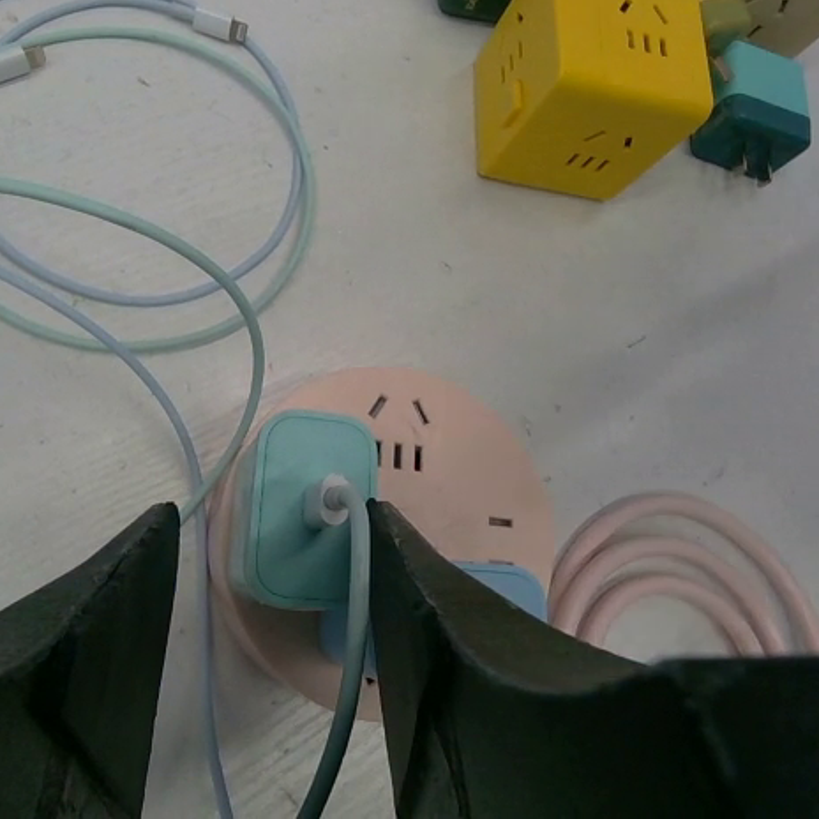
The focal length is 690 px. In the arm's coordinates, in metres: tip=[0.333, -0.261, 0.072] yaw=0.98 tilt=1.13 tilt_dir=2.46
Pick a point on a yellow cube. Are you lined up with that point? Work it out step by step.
Yellow cube: pixel (592, 67)
Where the gripper would land if lowered vertically: (273, 514)
Offset right in the image ≈ 0.103 m
Offset up in the image ≈ 0.148 m
Image right, in the arm's axes = (cos(yaw), sin(yaw)) = (cos(0.98), sin(0.98)) = (0.557, 0.830)
Image up, in the arm's axes = (-sin(yaw), cos(yaw)) = (-0.830, 0.557)
Move = offset right * image right + offset up * image up = 0.103 * (0.557, 0.830) + 0.148 * (-0.830, 0.557) = (-0.065, 0.168) m
New position = tip + move = (0.333, -0.261) + (-0.065, 0.168) = (0.268, -0.093) m
Length of the move = sqrt((-0.065)^2 + 0.168^2) = 0.180 m
Lined up (within 0.02 m)? 0.180 >= 0.02, so no
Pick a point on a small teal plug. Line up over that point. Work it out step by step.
Small teal plug: pixel (756, 129)
Where the gripper would land if lowered vertically: (273, 514)
Offset right in the image ≈ 0.207 m
Offset up in the image ≈ 0.170 m
Image right, in the arm's axes = (cos(yaw), sin(yaw)) = (cos(0.98), sin(0.98)) = (0.557, 0.830)
Image up, in the arm's axes = (-sin(yaw), cos(yaw)) = (-0.830, 0.557)
Move = offset right * image right + offset up * image up = 0.207 * (0.557, 0.830) + 0.170 * (-0.830, 0.557) = (-0.026, 0.267) m
New position = tip + move = (0.333, -0.261) + (-0.026, 0.267) = (0.307, 0.006) m
Length of the move = sqrt((-0.026)^2 + 0.267^2) = 0.268 m
Lined up already (within 0.02 m)? 0.268 >= 0.02, so no
